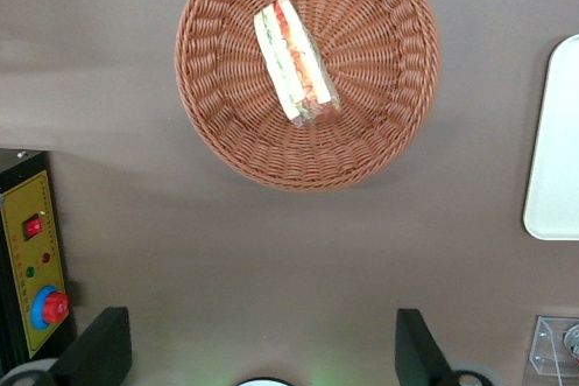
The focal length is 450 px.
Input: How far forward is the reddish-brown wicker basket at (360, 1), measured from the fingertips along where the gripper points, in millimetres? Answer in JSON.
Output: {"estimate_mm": 385}
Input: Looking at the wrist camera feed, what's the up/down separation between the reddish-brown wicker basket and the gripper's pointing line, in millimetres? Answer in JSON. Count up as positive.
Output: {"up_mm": 183}
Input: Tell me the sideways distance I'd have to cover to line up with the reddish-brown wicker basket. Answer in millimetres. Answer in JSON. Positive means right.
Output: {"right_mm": 83}
